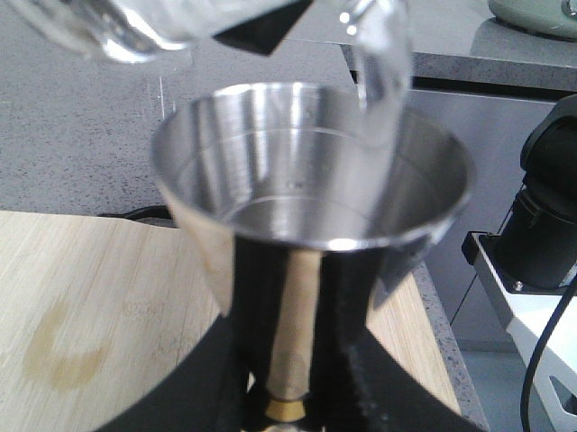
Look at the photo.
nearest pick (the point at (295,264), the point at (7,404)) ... the point at (295,264)
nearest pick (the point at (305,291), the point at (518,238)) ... the point at (305,291)
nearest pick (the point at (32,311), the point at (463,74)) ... the point at (32,311)
